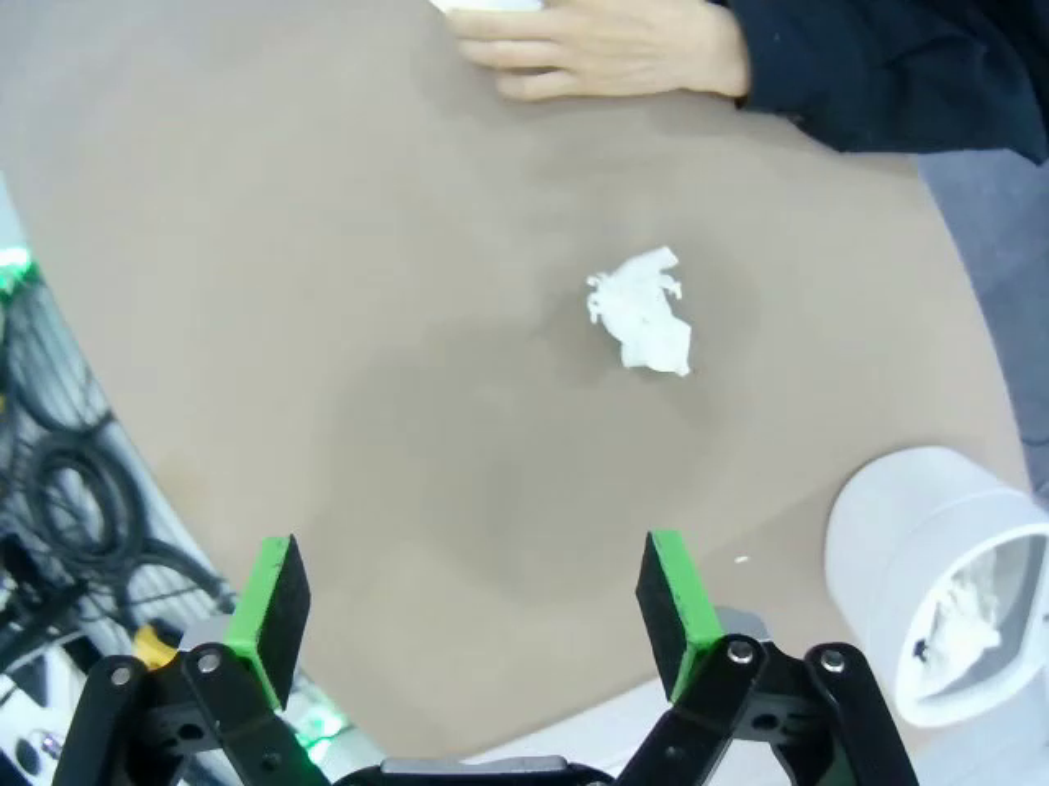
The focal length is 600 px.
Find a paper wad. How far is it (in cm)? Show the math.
Position in the image: (643, 318)
Edges: (627, 260), (649, 369)
Span in the image = sqrt((649 - 627)**2 + (369 - 260)**2) = 111 px
Real span ~ 6.6 cm
Depth = focal length * real span / span in the image = 600 * 6.6 / 111 = 35.7 cm
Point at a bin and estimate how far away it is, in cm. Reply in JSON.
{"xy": [949, 585], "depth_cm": 25.2}
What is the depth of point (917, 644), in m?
0.256
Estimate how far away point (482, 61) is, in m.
0.283
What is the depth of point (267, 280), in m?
0.368
